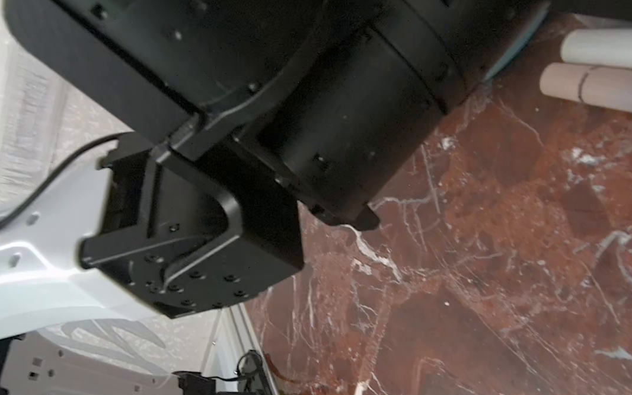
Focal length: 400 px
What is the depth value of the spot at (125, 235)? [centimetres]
15.7
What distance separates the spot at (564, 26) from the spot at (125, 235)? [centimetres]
28.7
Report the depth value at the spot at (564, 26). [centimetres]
27.0
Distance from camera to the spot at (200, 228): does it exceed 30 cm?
Nope
